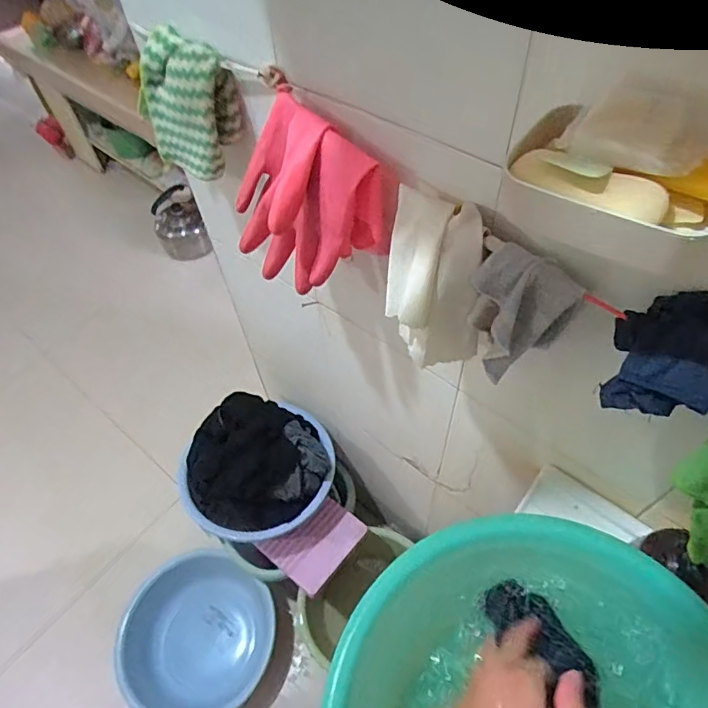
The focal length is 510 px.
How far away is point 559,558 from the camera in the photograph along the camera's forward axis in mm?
497

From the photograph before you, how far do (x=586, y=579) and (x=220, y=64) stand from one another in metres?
0.627

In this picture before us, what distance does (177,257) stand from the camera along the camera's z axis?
6.013 feet

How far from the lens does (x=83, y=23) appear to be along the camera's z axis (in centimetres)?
174.8

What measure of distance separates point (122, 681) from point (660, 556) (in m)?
1.166

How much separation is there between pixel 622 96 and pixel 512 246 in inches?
4.92

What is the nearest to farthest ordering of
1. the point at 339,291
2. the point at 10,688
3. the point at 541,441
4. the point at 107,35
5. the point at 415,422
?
the point at 541,441 → the point at 339,291 → the point at 415,422 → the point at 10,688 → the point at 107,35

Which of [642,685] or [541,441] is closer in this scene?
[642,685]

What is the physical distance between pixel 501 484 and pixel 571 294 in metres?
0.450

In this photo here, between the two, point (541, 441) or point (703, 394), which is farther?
point (541, 441)

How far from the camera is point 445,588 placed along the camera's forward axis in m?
0.499

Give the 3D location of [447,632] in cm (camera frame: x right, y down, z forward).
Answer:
(9.5, 28.3, 51.6)

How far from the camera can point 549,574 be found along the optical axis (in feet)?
1.657

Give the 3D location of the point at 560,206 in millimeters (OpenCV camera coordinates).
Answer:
(115, -82, 282)

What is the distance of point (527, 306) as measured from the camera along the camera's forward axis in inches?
16.28

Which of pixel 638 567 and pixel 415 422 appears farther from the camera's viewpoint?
pixel 415 422

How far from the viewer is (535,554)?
50.2 cm

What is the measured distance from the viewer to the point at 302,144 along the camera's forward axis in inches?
18.53

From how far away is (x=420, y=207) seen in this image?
424 millimetres

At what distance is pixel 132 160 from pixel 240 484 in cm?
180.5

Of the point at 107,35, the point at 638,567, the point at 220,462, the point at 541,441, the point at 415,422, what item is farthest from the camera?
the point at 107,35

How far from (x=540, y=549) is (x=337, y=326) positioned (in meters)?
0.408

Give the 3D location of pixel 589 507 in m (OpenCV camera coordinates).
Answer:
(0.282, 0.184, 0.610)
